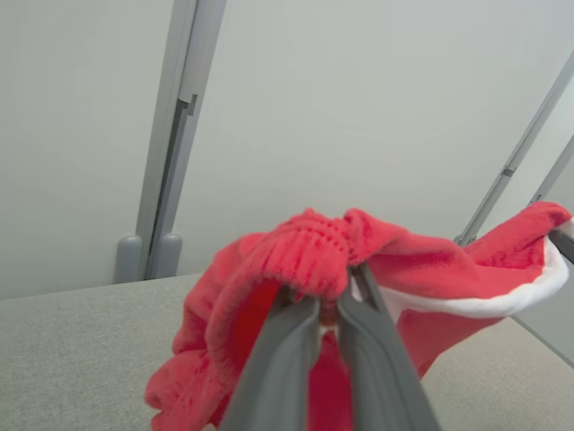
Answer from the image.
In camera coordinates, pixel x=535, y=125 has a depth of 112.4 centimeters.
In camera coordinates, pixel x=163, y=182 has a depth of 66.9 centimeters.
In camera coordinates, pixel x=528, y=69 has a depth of 96.5 centimeters.
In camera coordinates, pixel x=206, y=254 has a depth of 79.5 centimeters.
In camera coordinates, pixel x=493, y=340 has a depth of 52.3 centimeters.
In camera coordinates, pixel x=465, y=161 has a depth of 105.9 centimeters.
